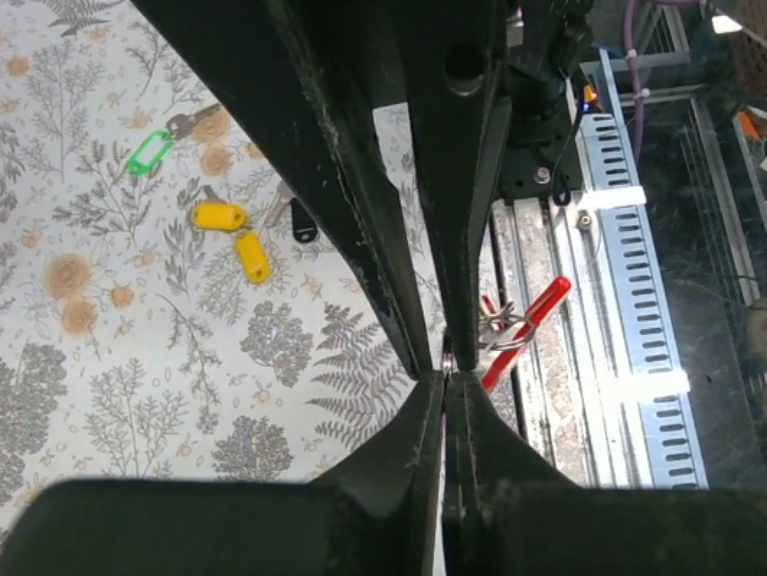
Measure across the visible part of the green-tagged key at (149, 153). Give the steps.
Physical size ≈ 4.8 cm
Edge pixels: (131, 172), (169, 134)
Size in pixels = sqrt((169 - 131)^2 + (172 - 134)^2) = 54 px
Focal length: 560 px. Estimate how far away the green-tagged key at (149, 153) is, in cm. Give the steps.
Distance from the camera = focal length * physical size / size in pixels = 560 * 4.8 / 54 = 49.8 cm
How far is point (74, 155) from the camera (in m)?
0.512
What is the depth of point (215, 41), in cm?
9.0
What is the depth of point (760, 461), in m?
0.421
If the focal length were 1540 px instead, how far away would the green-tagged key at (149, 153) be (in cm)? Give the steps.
Distance from the camera = focal length * physical size / size in pixels = 1540 * 4.8 / 54 = 136.9 cm
